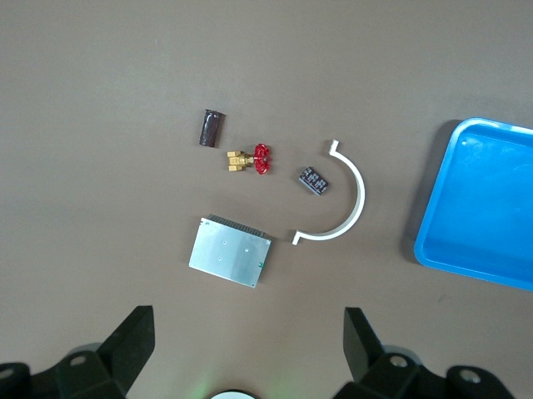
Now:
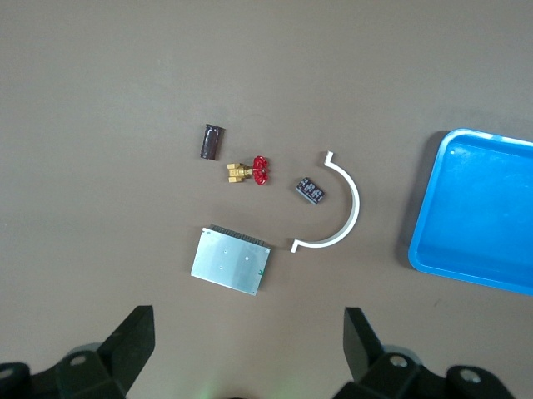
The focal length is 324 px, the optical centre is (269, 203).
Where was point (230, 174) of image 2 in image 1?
[230, 162]
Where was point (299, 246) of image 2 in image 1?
[301, 238]
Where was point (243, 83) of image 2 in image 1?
[245, 66]
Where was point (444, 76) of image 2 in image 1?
[458, 61]
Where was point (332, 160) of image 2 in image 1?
[337, 150]
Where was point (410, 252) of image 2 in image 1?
[416, 246]
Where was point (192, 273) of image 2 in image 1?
[190, 264]
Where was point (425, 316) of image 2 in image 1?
[429, 311]
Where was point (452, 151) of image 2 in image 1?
[464, 142]
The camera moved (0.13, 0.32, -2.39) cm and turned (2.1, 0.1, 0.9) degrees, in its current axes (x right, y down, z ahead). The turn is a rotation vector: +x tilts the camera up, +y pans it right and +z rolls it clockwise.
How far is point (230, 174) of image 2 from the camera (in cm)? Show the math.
Same point in image 1: (230, 162)
Lens distortion: small
With the camera's turn undone = (230, 162) rotated by (-2.1, -0.1, -0.9) degrees = (229, 175)
Parallax in x = 229 − 230 = -1 px, too small to triangulate
Estimated depth ≈ 59.0 cm
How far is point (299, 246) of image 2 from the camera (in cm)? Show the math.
Same point in image 1: (301, 238)
Lens distortion: small
With the camera's turn undone = (301, 238) rotated by (-2.1, -0.1, -0.9) degrees = (301, 250)
Parallax in y = 250 − 246 = 4 px, too small to triangulate
Estimated depth ≈ 62.7 cm
